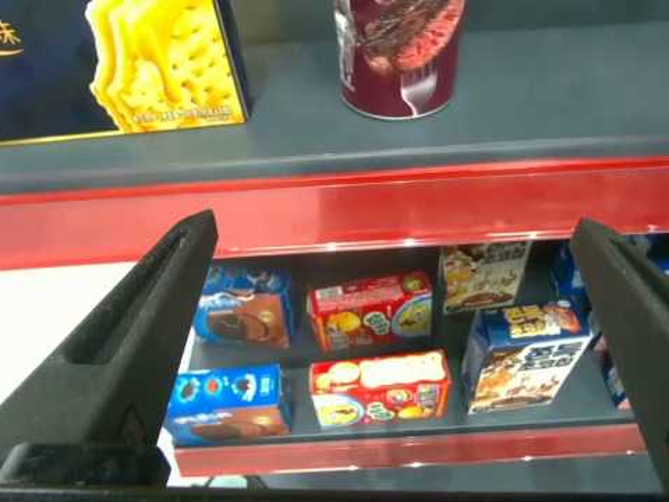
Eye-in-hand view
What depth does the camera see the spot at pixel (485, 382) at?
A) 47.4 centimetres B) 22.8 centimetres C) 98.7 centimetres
A)
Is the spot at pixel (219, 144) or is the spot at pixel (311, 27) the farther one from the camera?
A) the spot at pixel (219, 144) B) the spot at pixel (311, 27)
B)
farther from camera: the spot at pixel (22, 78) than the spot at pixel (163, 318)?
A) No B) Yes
B)
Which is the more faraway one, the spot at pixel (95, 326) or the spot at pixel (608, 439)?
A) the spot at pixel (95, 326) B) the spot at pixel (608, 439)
B)
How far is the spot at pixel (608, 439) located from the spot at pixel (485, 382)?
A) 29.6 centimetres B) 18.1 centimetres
B)
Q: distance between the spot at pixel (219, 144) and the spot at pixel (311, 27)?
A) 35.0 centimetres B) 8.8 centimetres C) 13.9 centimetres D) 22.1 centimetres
C)
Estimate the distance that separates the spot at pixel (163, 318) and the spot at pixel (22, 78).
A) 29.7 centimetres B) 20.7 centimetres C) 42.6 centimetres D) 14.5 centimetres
B)
